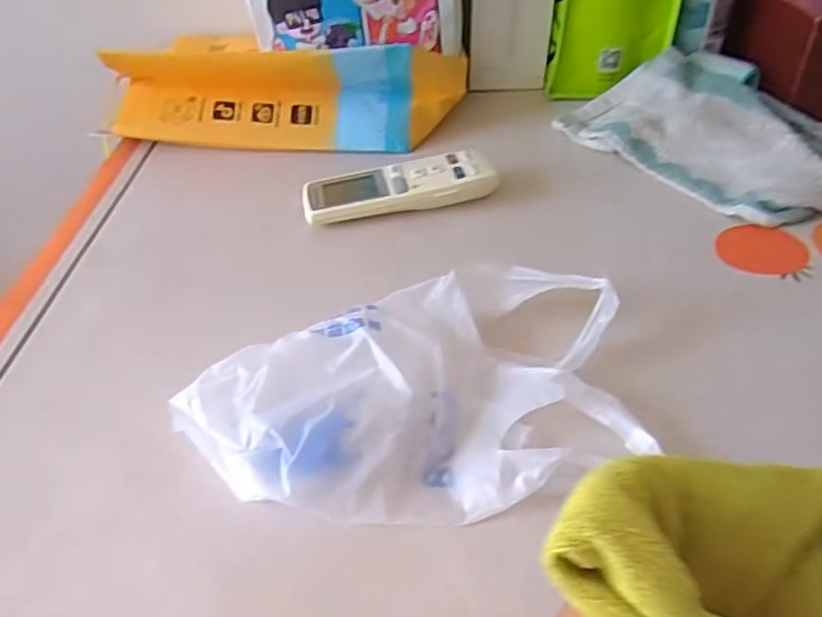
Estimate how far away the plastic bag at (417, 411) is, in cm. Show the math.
Edge pixels: (199, 451), (617, 295)
Real size across the view ≈ 24.1 cm
Size in pixels = √((617 - 199)² + (451 - 295)²) = 446 px
Focal length ≈ 630 px
Distance from the camera = focal length × real size / size in pixels = 630 × 24.1 / 446 = 34.0 cm
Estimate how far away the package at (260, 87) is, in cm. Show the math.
Edge pixels: (98, 59), (468, 75)
Real size across the view ≈ 34.2 cm
Size in pixels = √((468 - 98)² + (75 - 59)²) = 370 px
Distance from the camera = focal length × real size / size in pixels = 630 × 34.2 / 370 = 58.2 cm
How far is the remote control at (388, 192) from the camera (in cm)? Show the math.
Edge pixels: (302, 205), (497, 172)
Real size across the view ≈ 15.6 cm
Size in pixels = √((497 - 302)² + (205 - 172)²) = 198 px
Distance from the camera = focal length × real size / size in pixels = 630 × 15.6 / 198 = 49.6 cm
